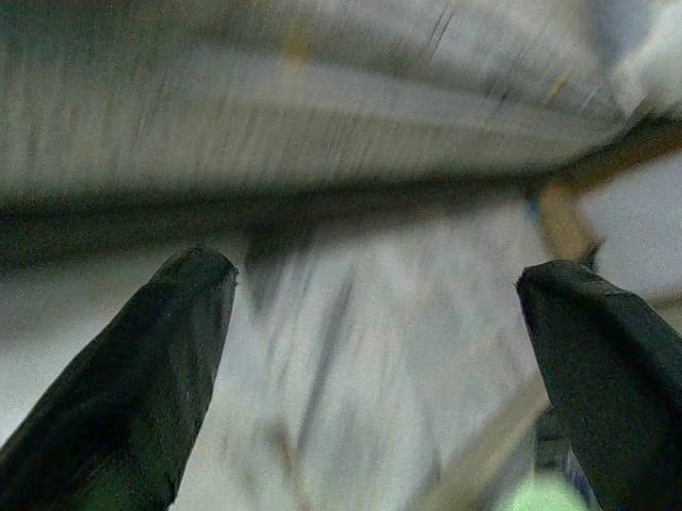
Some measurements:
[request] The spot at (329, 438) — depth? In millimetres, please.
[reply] ~688 millimeters
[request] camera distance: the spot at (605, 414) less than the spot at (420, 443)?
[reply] yes
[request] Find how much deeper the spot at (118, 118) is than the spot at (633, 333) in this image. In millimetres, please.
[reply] ~192 millimeters
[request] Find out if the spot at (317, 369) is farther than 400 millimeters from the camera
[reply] yes
